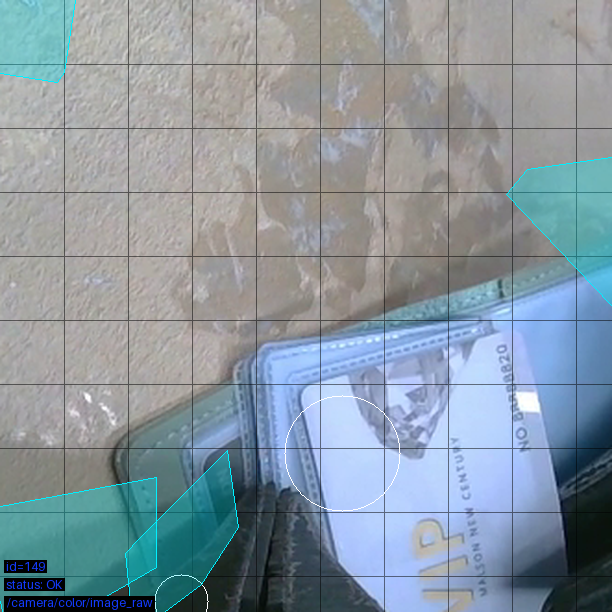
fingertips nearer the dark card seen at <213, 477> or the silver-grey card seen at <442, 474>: the dark card
